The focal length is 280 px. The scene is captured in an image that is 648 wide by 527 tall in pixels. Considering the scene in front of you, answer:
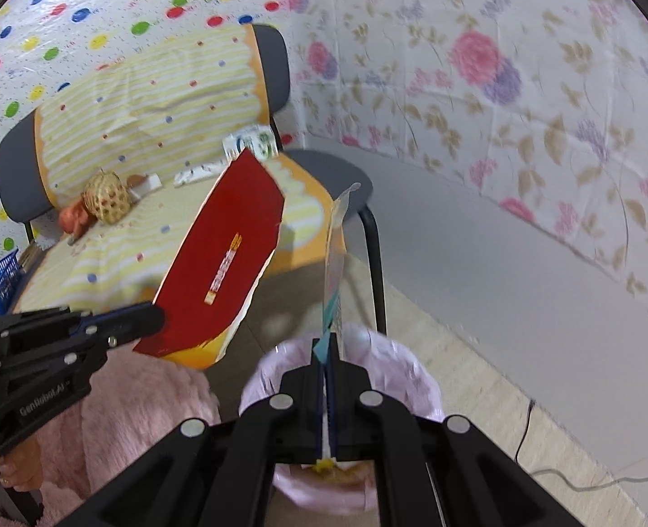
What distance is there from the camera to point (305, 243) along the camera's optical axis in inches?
12.99

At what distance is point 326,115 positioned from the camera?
2.545 feet

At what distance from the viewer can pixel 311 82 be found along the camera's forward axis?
74.6 cm

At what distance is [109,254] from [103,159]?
1.034 ft

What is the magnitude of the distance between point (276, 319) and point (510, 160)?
28.28 inches

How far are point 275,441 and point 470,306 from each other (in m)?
0.673

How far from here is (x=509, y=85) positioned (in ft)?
1.048

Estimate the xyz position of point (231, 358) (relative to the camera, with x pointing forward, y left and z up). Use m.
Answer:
(0.703, 0.254, -0.259)

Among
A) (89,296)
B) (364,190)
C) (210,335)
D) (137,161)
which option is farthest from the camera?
(137,161)

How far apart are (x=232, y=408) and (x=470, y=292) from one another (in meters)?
0.646

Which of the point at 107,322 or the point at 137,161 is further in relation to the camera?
the point at 137,161

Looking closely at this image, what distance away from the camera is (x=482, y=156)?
1.446 feet

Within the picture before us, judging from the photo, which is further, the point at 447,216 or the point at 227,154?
the point at 447,216

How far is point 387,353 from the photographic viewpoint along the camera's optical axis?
0.395 meters

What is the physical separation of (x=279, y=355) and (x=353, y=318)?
43.0 cm

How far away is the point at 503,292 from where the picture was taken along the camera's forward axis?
51.9cm

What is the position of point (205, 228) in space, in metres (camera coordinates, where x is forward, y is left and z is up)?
(0.167, 0.076, 0.023)

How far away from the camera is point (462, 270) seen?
1.976 ft

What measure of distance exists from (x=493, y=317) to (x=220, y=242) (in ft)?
2.054

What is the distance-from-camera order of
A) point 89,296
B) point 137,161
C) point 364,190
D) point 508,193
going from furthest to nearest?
point 137,161, point 508,193, point 364,190, point 89,296

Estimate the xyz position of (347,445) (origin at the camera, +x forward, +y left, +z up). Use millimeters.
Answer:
(63, -6, -48)

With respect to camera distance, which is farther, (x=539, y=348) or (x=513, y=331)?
(x=513, y=331)

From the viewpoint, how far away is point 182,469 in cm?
4.5
